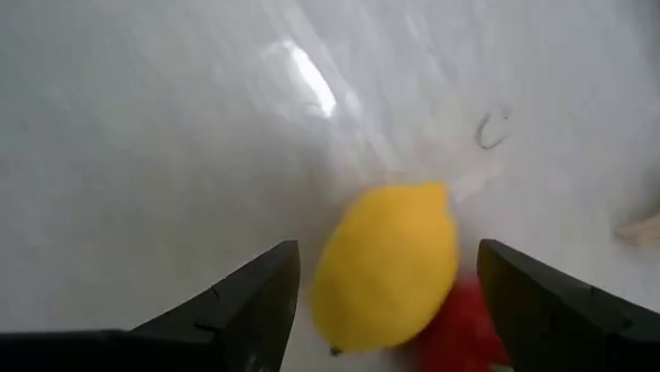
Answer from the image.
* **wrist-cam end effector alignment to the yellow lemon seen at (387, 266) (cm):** left 0.0 and down 0.7
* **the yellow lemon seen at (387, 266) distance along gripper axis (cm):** 0.5
